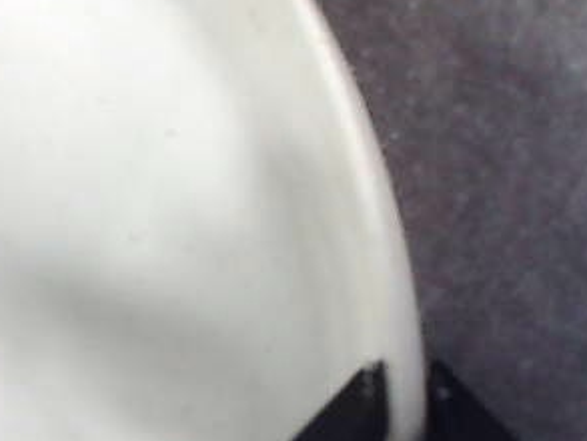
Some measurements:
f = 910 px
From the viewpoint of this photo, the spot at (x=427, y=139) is 147 millimetres away.
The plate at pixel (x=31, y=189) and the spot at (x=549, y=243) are 96 millimetres apart.
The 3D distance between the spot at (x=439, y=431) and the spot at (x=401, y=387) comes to 14 millimetres.
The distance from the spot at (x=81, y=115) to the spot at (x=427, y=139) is 65 millimetres.
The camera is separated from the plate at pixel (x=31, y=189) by 177 millimetres.
